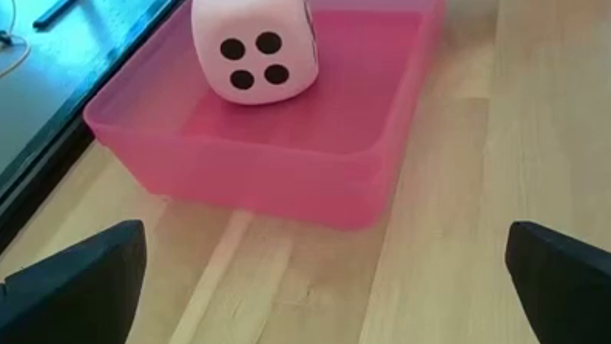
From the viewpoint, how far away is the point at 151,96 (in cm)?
33.6

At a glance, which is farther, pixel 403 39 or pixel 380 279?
pixel 403 39

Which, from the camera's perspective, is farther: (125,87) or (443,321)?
(125,87)

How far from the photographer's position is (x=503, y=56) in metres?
0.367

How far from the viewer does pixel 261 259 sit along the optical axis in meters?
0.278

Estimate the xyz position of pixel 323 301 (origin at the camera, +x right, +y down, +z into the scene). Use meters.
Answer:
(0.008, 0.065, 0.255)

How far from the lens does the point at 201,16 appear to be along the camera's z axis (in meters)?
0.323

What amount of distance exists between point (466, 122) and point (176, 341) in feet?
0.718

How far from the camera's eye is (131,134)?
274mm

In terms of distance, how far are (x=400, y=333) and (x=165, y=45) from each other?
24.5cm

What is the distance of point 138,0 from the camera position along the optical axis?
7.313 ft

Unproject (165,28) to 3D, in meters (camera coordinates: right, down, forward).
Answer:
(-0.100, -0.102, 0.346)

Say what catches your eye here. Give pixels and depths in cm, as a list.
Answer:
- pale pink die (255, 31): 32.1 cm
- flat red tray (380, 151): 23.6 cm

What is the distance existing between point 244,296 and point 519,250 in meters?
0.181

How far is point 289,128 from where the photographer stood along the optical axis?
0.347 metres

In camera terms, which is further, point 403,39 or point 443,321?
point 403,39

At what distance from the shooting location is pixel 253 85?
350mm

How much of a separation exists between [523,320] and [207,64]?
0.243 meters
